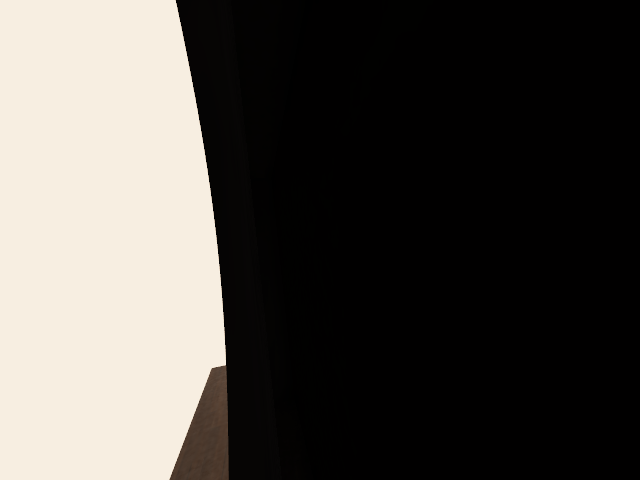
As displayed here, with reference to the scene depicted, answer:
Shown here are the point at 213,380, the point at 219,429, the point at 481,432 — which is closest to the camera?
the point at 481,432

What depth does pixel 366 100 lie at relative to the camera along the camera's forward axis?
40.9 centimetres

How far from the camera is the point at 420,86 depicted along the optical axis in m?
0.282

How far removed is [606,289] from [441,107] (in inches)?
8.00

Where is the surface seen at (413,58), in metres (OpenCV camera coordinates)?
(0.109, -0.212, 0.289)

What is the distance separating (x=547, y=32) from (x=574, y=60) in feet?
0.098

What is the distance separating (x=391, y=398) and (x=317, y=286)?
51.2 cm

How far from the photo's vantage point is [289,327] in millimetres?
2188

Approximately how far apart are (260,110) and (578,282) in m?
1.329

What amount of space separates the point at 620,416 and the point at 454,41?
307mm

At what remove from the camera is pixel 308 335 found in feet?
4.023

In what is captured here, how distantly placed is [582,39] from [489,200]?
109 millimetres

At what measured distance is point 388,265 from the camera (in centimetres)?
39.4

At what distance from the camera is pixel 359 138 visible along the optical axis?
448 mm

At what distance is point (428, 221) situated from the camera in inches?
11.51

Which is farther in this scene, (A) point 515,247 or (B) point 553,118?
(A) point 515,247

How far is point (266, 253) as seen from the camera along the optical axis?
2422 millimetres

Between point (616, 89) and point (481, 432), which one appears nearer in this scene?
point (616, 89)

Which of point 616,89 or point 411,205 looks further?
point 411,205

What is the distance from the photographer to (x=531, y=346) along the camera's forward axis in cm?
19.2

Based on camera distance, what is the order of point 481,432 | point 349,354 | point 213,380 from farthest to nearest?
point 213,380, point 349,354, point 481,432

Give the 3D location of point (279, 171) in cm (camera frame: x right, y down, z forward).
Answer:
(-28.0, -47.4, 171.5)

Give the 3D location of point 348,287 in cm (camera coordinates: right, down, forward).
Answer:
(6.7, 11.2, 58.7)
